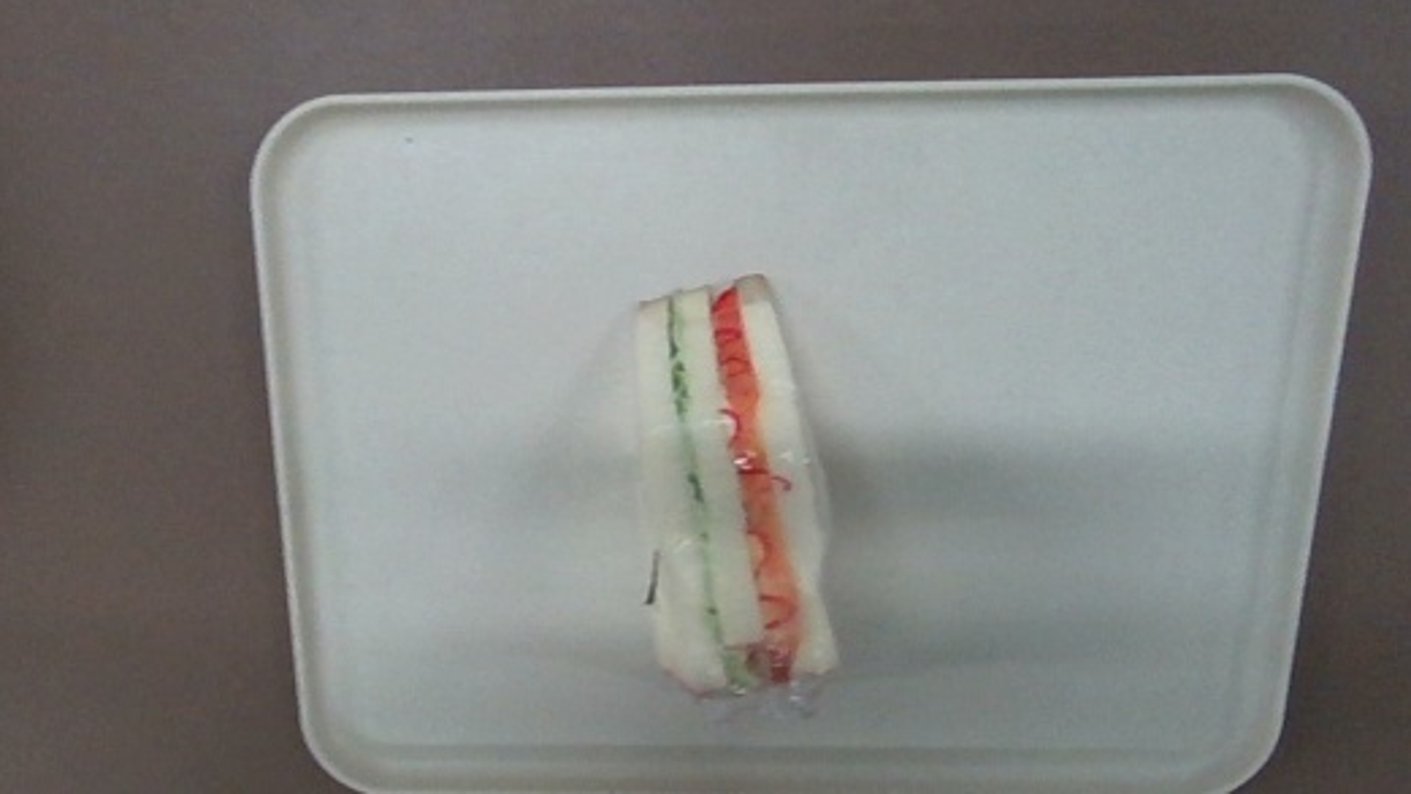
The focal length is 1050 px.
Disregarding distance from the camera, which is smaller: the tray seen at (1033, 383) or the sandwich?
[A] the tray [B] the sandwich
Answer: [B]
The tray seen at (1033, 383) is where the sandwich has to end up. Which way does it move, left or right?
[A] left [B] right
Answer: [B]
